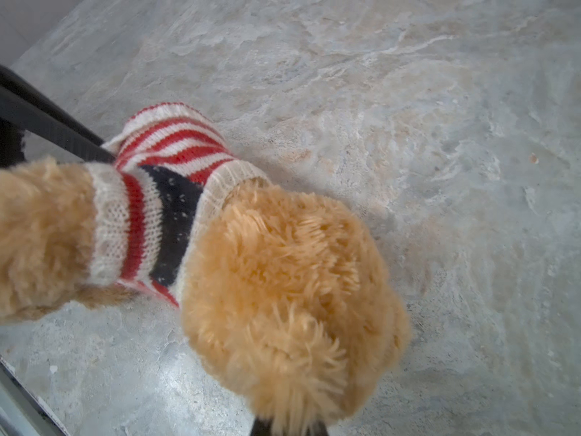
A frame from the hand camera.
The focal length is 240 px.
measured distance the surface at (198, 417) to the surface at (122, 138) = 20.4 cm.
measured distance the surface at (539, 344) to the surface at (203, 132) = 28.4 cm.
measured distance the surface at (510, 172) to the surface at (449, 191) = 6.0 cm.
